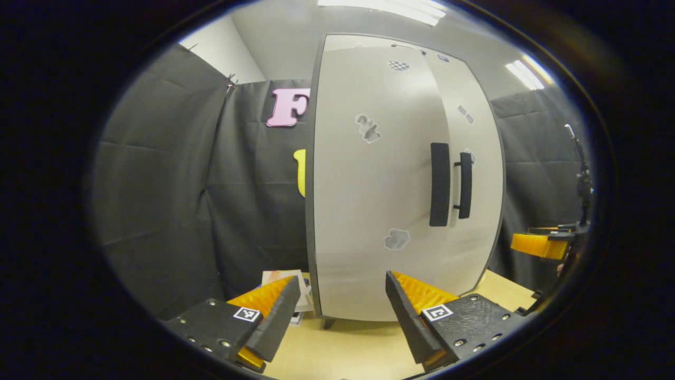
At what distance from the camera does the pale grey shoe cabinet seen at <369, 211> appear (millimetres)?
I'd say 308 millimetres.
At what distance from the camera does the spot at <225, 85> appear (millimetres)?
I'd say 790 millimetres.
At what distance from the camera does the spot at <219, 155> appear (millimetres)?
I'd say 850 millimetres.
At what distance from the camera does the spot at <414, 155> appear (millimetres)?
I'd say 280 millimetres.
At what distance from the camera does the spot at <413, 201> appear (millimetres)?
I'd say 286 millimetres.
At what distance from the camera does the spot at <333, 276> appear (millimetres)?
I'd say 335 millimetres.
